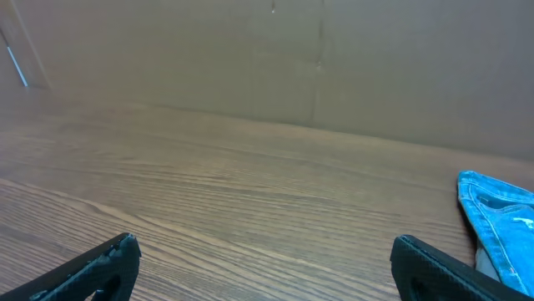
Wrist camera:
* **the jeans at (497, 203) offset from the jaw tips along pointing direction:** 0.242 metres
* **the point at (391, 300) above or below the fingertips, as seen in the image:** below
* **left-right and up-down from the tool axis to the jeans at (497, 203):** 0.326 metres right / 0.154 metres down
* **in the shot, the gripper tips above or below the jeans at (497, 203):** below
